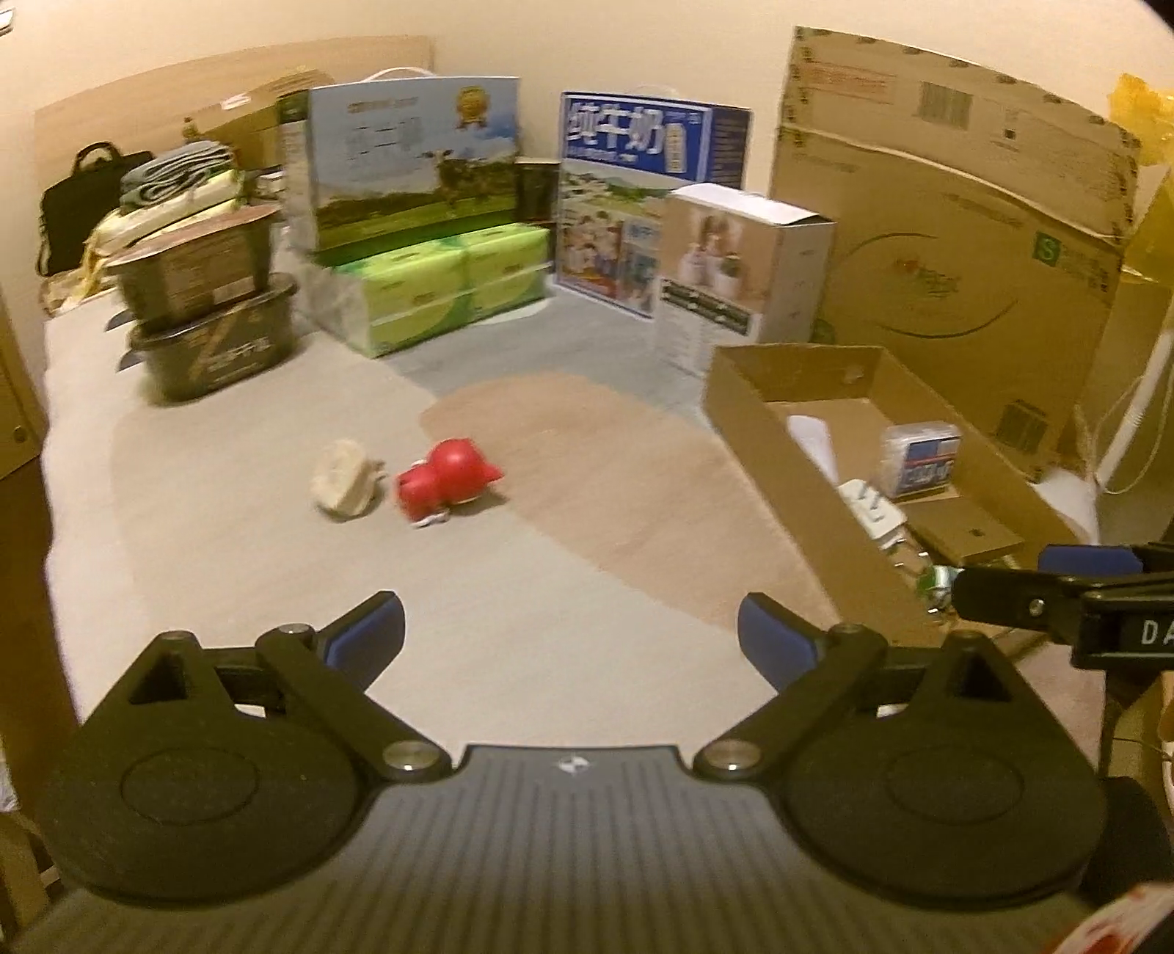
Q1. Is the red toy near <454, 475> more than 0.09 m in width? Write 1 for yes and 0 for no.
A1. 0

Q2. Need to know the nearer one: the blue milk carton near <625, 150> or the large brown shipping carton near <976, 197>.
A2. The large brown shipping carton.

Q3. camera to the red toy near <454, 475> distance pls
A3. 35.8 cm.

